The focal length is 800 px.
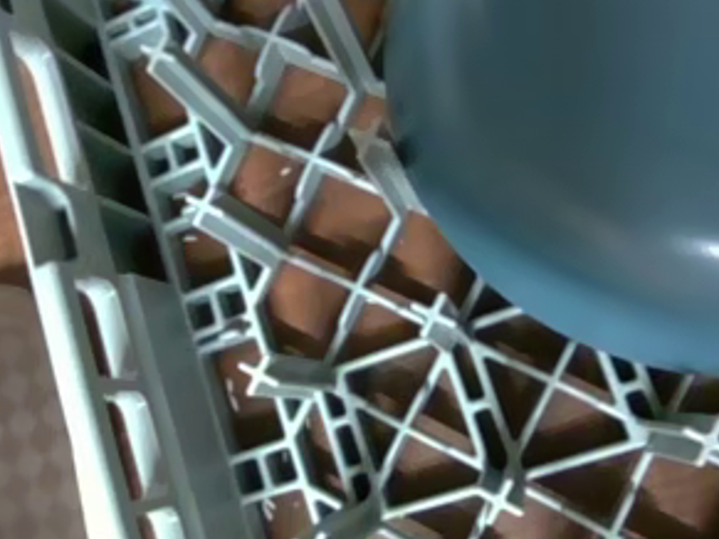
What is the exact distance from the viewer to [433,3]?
0.228 metres

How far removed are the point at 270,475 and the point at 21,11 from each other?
0.195m

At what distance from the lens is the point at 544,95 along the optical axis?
21.1 centimetres

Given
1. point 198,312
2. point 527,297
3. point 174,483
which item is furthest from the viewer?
point 198,312

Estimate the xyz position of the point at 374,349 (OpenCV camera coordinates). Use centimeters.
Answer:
(0.5, 3.0, 30.5)

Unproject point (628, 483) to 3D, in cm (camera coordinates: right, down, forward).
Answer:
(8.9, 7.2, 27.6)

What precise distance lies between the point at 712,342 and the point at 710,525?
0.320 feet

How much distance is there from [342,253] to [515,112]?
4.69 inches

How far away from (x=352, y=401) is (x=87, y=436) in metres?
0.104

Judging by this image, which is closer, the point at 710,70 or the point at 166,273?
the point at 710,70

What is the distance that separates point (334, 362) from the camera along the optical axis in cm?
30.7

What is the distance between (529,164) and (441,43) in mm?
42

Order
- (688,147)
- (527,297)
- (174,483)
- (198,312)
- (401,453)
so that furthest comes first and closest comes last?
(198,312), (401,453), (174,483), (527,297), (688,147)

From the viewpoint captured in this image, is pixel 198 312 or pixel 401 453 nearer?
pixel 401 453

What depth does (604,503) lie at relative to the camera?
284 mm

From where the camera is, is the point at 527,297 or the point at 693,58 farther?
the point at 527,297

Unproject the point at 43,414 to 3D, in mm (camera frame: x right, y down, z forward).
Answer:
(-138, 63, 333)

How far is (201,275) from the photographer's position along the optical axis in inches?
12.94

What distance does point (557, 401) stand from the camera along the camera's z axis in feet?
0.943

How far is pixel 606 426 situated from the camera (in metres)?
0.285

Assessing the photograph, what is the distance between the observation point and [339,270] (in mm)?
310

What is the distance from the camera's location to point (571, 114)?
20.8cm

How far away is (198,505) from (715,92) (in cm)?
19.4
